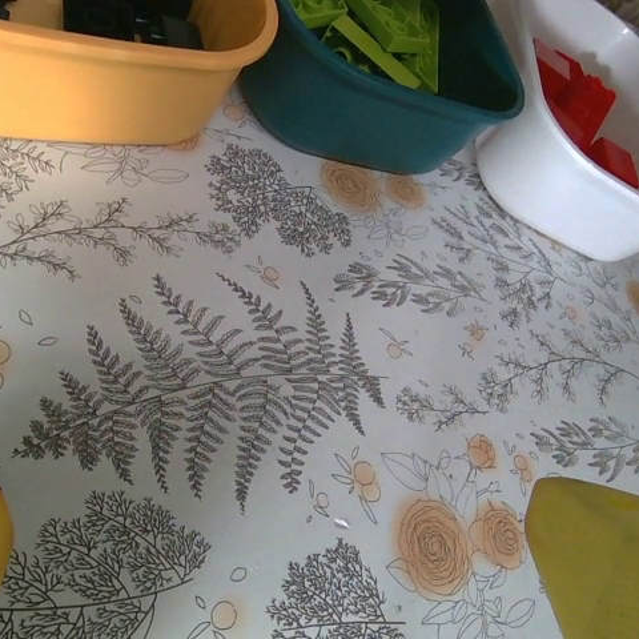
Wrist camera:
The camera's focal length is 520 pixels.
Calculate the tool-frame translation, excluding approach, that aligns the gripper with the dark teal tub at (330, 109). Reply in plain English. The sideways and vertical offset from the gripper's axis to the dark teal tub at (330, 109) is 3.4 centimeters to the right and 5.4 centimeters up.
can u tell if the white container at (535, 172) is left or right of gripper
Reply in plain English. With respect to the fingers, the white container at (535, 172) is located on the right.
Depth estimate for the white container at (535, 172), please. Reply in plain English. From where the picture was taken, the white container at (535, 172) is about 32.0 centimeters away.
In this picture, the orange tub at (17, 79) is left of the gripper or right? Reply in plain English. With the gripper as reference, the orange tub at (17, 79) sits to the left.
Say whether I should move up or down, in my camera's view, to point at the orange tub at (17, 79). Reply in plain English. Going by the hand-eye camera, the hand must shift toward the orange tub at (17, 79) up.
